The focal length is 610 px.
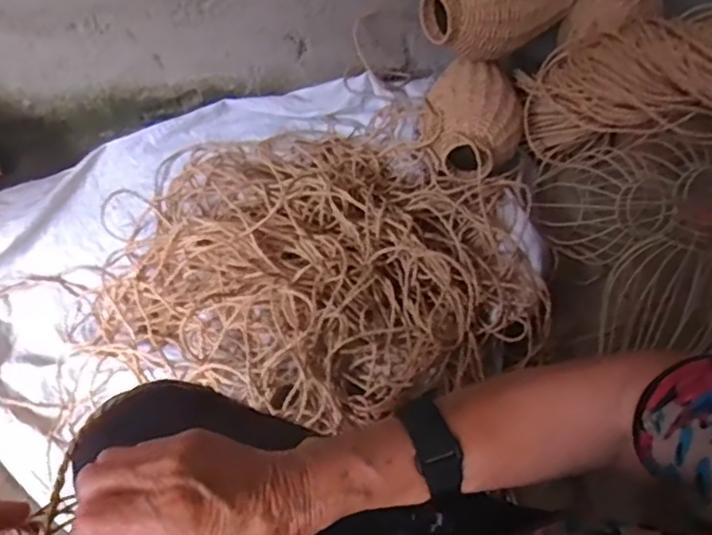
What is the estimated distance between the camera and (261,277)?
38.57 inches

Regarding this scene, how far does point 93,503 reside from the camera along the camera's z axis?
31.9cm

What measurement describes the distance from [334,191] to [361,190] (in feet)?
0.194

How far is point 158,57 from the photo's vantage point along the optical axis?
1.166m

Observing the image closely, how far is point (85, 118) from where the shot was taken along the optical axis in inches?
48.95

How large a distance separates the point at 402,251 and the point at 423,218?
0.112 metres

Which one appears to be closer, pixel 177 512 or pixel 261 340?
pixel 177 512

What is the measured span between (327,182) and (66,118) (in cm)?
55.6

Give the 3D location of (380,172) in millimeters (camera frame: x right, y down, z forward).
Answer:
(48, -181, 1179)

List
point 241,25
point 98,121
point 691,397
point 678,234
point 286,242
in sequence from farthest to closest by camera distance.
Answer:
point 98,121, point 241,25, point 286,242, point 678,234, point 691,397

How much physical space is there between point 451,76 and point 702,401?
95.3 centimetres

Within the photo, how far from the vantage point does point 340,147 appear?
1.198 m

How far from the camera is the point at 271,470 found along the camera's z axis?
34.6cm

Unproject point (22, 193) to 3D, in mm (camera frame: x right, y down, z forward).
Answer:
(-623, -137, 1169)

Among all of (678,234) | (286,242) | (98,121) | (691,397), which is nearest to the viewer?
(691,397)

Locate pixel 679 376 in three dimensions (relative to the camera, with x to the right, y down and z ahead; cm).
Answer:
(17.9, 6.0, 32.7)

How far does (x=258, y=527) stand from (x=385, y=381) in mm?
608

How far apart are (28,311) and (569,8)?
1.109m

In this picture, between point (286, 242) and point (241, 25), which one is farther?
point (241, 25)

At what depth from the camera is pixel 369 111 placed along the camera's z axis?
49.25 inches

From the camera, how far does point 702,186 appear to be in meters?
0.927

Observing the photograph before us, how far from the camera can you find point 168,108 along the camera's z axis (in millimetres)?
1288

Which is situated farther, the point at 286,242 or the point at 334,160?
the point at 334,160
